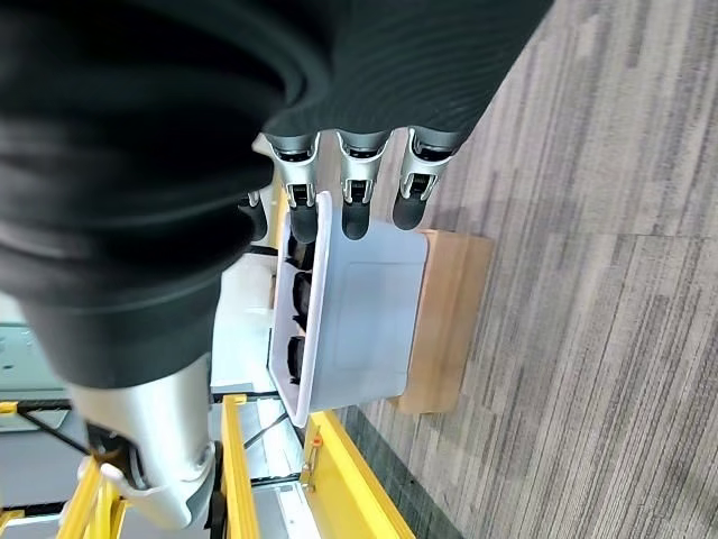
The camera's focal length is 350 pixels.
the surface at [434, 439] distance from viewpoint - 38.9 inches
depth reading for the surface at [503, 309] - 30.1 inches
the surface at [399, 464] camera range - 45.7 inches
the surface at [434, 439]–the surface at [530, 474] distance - 12.6 inches
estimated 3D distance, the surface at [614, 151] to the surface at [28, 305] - 28.6 inches
